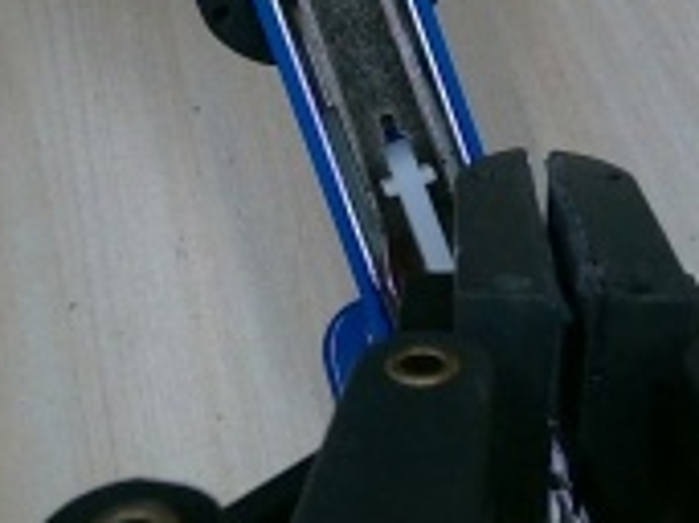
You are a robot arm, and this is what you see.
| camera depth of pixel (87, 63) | 205 millimeters |
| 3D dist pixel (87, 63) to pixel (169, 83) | 20 millimeters |
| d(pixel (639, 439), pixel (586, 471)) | 6 millimeters |
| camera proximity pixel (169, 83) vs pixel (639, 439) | pixel (639, 439) |
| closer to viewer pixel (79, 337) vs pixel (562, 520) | pixel (562, 520) |
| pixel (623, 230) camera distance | 83 millimeters |
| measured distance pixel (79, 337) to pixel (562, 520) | 115 millimeters |
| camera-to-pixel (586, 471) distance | 80 millimeters |
